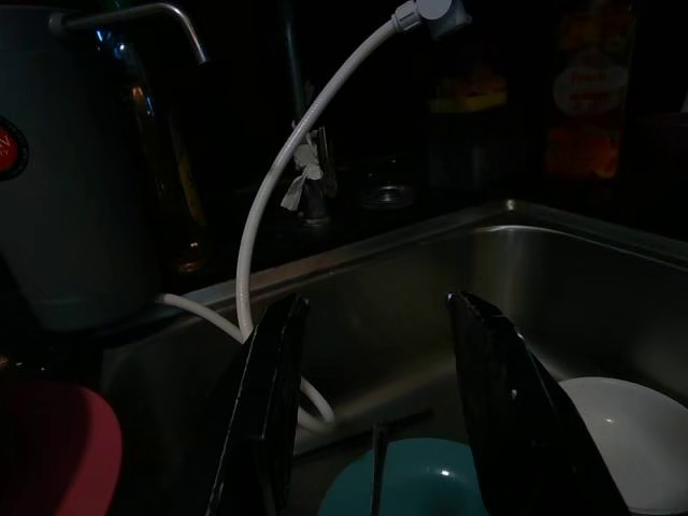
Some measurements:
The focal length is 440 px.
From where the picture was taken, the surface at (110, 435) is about 22.8 cm away.
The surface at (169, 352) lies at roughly 41.4 cm from the camera.
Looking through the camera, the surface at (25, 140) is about 30.5 cm away.
